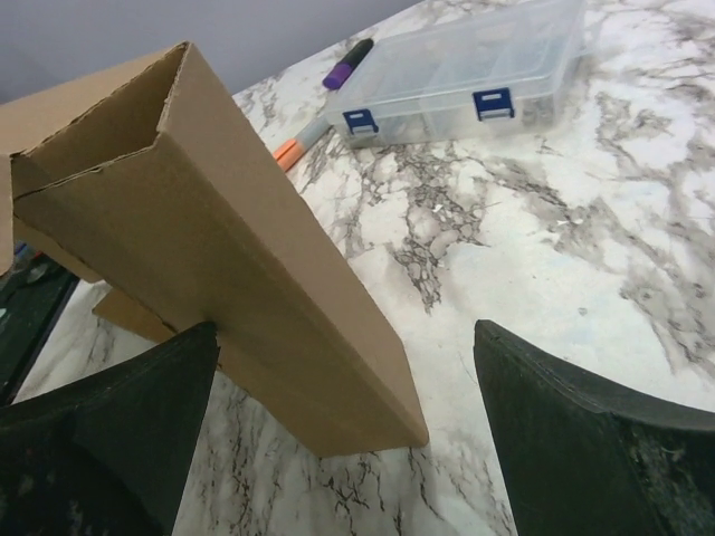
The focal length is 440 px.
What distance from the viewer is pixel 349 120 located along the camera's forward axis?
38.3 cm

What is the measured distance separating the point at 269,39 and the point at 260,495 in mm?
692

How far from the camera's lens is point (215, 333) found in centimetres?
14.5

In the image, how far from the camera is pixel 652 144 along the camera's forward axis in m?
0.273

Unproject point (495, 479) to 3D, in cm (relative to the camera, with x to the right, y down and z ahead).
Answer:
(5.8, 8.9, 18.6)

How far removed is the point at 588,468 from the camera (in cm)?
7.2

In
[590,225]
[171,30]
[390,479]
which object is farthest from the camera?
[171,30]

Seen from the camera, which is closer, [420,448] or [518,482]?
[518,482]

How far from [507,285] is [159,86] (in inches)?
7.76

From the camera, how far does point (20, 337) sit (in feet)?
1.492

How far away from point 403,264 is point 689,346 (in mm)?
160

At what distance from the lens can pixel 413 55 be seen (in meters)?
0.405

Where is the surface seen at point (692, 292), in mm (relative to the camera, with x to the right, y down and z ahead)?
(156, 10, 203)

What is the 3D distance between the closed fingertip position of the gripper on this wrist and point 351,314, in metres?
0.027

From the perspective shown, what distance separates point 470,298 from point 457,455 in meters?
0.089

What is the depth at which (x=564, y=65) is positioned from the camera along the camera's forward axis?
0.302m

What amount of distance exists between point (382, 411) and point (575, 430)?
0.385ft

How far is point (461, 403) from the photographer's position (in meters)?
0.214

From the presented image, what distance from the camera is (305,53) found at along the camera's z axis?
71.9 cm

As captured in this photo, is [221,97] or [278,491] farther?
[278,491]

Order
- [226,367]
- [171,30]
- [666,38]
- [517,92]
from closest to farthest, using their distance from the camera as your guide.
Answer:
[226,367]
[517,92]
[666,38]
[171,30]

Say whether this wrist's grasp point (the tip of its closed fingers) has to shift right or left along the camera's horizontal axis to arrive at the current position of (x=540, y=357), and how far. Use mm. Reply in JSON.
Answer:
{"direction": "right", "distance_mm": 48}

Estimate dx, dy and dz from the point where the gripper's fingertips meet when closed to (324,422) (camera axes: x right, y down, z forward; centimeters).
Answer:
(-1.1, 4.9, 4.8)

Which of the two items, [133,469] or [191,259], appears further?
[191,259]

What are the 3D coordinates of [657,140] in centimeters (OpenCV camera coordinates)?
(18.7, -8.3, 27.3)

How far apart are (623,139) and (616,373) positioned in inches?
6.79

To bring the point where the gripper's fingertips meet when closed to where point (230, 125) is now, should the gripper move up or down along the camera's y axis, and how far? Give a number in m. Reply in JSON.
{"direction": "up", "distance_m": 0.065}
